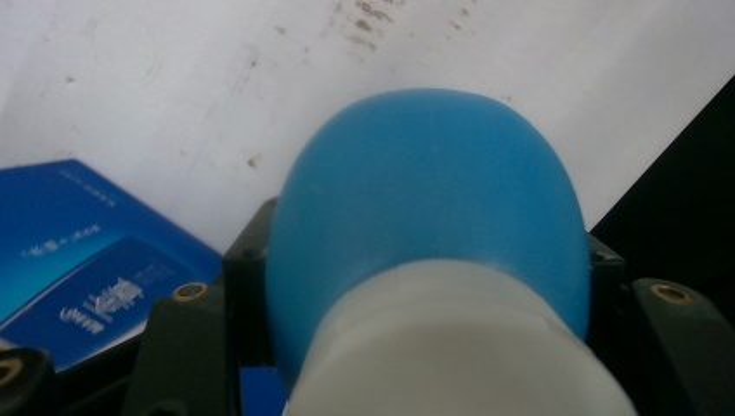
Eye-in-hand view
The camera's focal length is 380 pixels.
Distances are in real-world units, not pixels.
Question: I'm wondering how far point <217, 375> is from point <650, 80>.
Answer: 13.1 inches.

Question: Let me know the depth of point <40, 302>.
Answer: 7.7 inches.

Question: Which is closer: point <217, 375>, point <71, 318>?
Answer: Point <217, 375>.

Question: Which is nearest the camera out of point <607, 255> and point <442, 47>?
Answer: Point <607, 255>.

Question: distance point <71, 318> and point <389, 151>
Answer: 8.3 inches.

